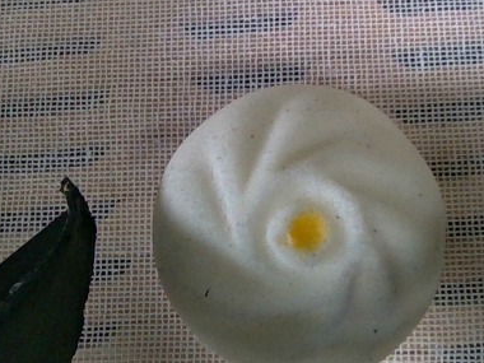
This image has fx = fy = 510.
Query: What is the depth value of the creamy-white bun near x=291, y=312, in centimetres? A rough figure will do. Return JSON.
Result: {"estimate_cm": 8}
